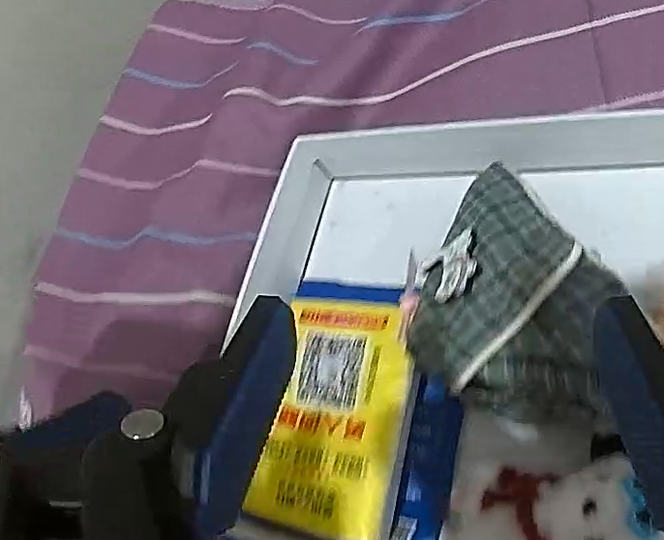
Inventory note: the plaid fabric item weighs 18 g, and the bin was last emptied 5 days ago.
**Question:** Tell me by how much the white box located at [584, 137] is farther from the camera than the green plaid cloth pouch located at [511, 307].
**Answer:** 4 cm

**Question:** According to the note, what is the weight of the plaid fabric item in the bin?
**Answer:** The plaid fabric item weighs 18 g.

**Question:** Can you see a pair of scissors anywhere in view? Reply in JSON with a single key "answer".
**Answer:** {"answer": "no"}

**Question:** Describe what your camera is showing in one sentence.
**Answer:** A gripper with dark blue fingers is over a white bin on a purple striped cloth, and the bin holds a yellow and blue packet with a QR code, a green plaid fabric item and a white plush-looking thing with red and blue details.

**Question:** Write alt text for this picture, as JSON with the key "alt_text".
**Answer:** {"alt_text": "Robot gripper reaching into a white bin of assorted items on a purple striped cloth"}

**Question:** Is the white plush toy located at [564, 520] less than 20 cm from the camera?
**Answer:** yes

